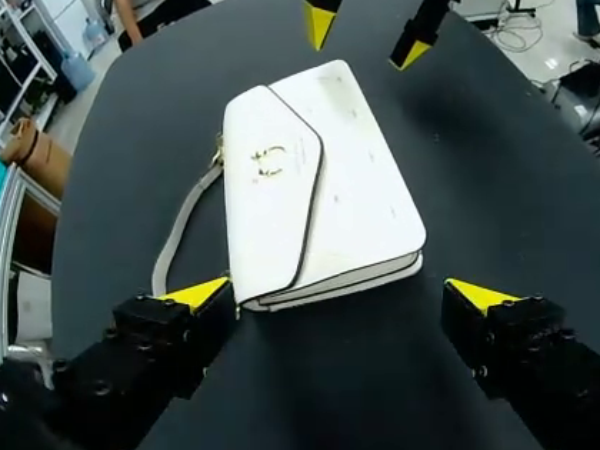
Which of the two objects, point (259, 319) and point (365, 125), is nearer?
point (365, 125)

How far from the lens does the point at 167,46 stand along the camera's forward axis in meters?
0.500

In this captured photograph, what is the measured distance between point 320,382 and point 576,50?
2.468 m

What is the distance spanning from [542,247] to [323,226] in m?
0.184

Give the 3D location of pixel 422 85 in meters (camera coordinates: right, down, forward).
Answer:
(0.134, -0.154, 0.290)

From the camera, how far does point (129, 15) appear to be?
912 millimetres

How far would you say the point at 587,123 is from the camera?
638mm

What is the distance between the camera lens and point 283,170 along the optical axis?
0.680 ft

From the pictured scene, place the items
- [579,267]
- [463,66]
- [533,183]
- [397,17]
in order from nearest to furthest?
1. [579,267]
2. [533,183]
3. [463,66]
4. [397,17]

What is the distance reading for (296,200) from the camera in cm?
19.4

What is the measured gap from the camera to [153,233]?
0.989 feet

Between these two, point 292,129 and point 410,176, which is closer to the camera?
point 292,129

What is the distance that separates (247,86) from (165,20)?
1.224 metres

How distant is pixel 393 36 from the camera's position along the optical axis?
337 mm

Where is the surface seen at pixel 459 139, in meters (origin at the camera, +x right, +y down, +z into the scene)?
(0.152, -0.079, 0.252)

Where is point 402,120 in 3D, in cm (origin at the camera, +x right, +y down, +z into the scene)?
(10.2, -10.3, 27.7)

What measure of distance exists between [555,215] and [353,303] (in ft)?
0.635

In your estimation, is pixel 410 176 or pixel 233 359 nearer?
pixel 233 359

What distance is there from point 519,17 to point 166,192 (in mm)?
2488

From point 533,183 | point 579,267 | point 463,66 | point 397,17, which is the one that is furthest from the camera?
point 397,17

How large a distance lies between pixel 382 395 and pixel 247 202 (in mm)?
171

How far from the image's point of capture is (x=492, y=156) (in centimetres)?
23.6

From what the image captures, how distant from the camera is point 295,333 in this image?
0.225 m
